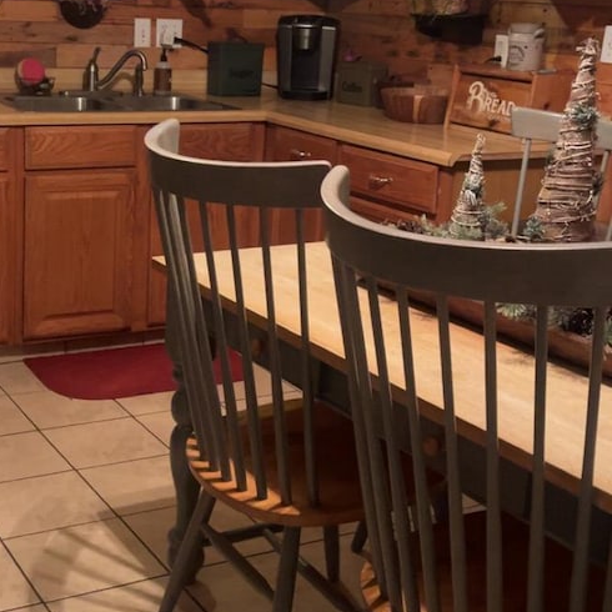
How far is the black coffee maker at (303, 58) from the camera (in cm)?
441.8
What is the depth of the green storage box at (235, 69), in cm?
448.0
